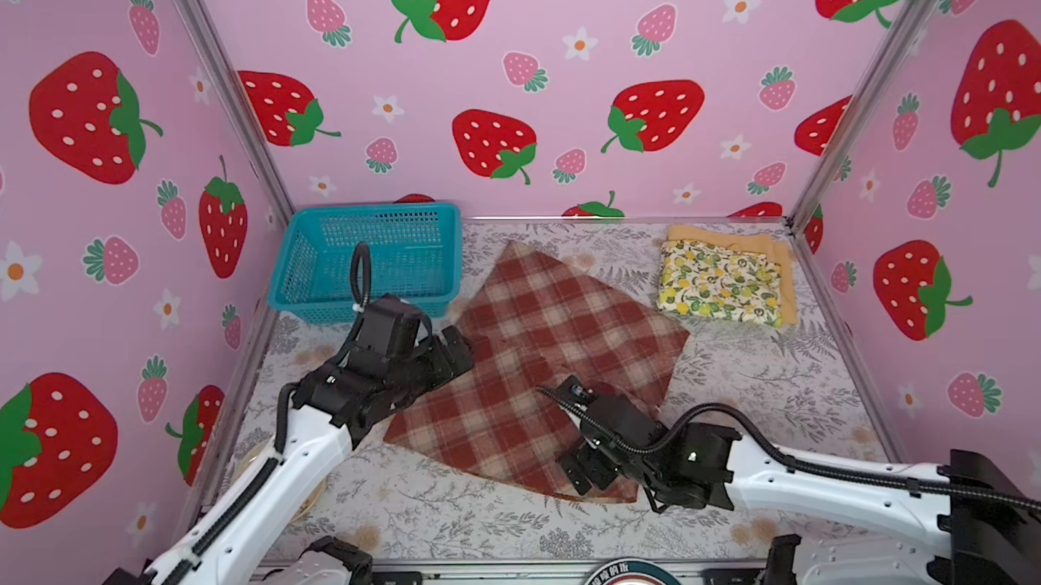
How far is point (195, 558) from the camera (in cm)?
41.4
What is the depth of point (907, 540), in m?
0.459
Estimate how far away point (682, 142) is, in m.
1.116
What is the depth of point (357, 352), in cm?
60.1
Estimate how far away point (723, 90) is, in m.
1.040
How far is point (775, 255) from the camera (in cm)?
116.8
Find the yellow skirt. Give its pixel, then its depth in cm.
(762, 245), 118.2 cm
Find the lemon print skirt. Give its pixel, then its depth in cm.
(736, 286), 107.9 cm
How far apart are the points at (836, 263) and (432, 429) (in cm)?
90.6
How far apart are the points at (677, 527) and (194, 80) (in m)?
1.087
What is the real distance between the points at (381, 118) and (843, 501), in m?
0.974
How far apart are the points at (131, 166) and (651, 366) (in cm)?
88.7
